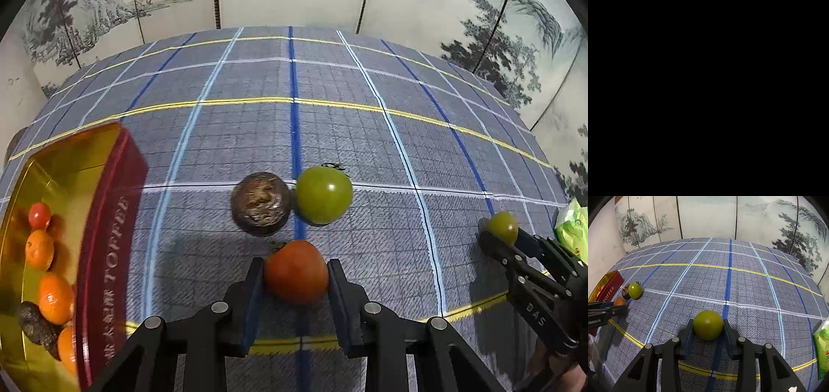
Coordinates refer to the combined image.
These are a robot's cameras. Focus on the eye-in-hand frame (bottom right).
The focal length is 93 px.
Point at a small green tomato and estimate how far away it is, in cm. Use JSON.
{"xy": [708, 325], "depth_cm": 9.4}
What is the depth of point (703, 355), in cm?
9.9
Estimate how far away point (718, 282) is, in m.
0.184
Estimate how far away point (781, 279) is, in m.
0.189
